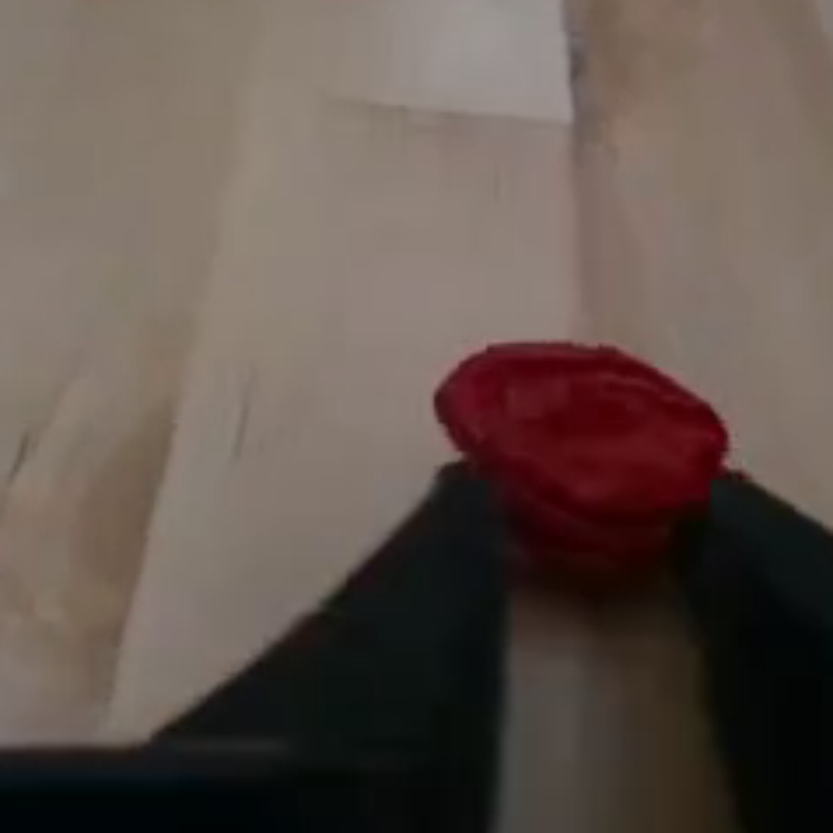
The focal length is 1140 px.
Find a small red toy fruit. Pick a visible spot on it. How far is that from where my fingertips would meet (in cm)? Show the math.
Where the fingertips would meet: pixel (599, 534), depth ~ 11.0 cm
Small red toy fruit: pixel (579, 439), depth ~ 10.9 cm
Ahead = object depth - fingertip depth = 10.9 - 11.0 = -0.1 cm
Right of the fingertips ~ -0.2 cm
Down from the fingertips ~ -0.9 cm
Distance = sqrt(ahead**2 + right**2 + down**2) = sqrt((-0.1)**2 + (-0.2)**2 + (-0.9)**2) = 0.9 cm
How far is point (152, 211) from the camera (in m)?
0.145
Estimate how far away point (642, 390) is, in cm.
11.5
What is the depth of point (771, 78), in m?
0.189
